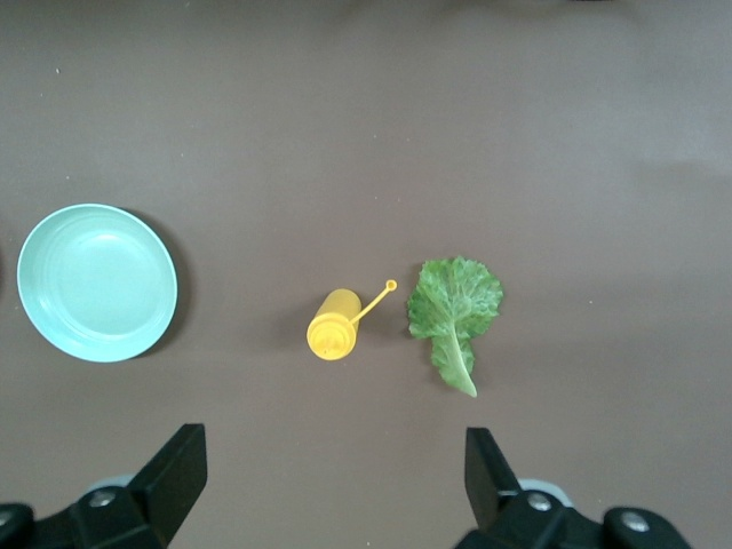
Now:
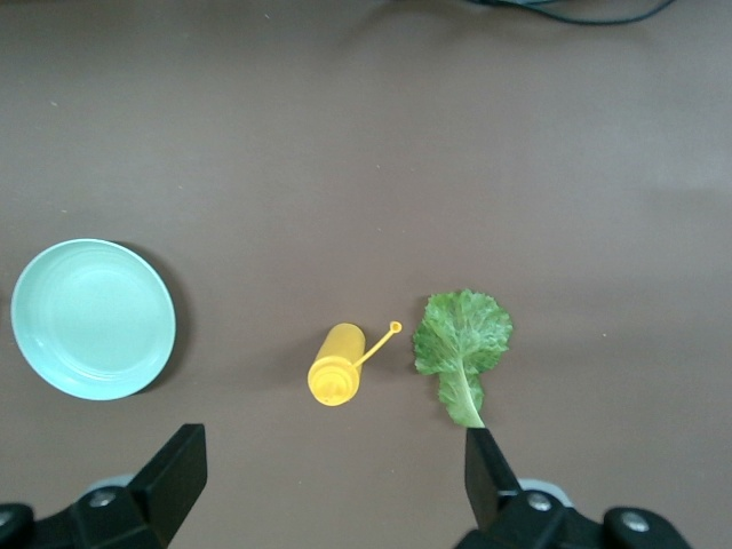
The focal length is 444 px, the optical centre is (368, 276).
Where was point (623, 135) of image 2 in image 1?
[612, 108]
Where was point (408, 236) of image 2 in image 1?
[404, 204]
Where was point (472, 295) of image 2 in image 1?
[465, 262]
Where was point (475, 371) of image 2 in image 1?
[466, 335]
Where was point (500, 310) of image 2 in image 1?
[491, 277]
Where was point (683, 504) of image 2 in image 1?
[661, 464]
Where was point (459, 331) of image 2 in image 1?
[451, 296]
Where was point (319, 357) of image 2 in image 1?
[318, 314]
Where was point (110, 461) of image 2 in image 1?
[113, 422]
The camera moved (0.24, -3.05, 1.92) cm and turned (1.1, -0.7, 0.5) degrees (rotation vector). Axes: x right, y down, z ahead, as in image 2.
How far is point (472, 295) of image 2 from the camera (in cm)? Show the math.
Match in image 1: (465, 262)
Lens distortion: small
With the camera's turn undone = (465, 262) rotated by (-1.1, 0.7, -0.5) degrees = (471, 270)
Disparity in y = 270 - 295 = -25 px
Pixels from centre = 270 - 276 = -6 px
Depth = (focal length * move down - pixels from centre * move ahead) / disparity = (444 * (-3.05) - (-6) * 1.92) / (-25) = (-1354.2 - (-11.52)) / (-25) = -1342.68 / (-25) = 53.7 cm
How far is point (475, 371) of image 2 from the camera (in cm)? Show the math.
Match in image 1: (466, 335)
Lens distortion: small
With the camera's turn undone = (466, 335) rotated by (-1.1, 0.7, -0.5) degrees = (473, 343)
Disparity in y = 343 - 371 = -28 px
Pixels from centre = 343 - 276 = 67 px
Depth = (focal length * move down - pixels from centre * move ahead) / disparity = (444 * (-3.05) - 67 * 1.92) / (-28) = (-1354.2 - 128.64) / (-28) = -1482.84 / (-28) = 53.0 cm
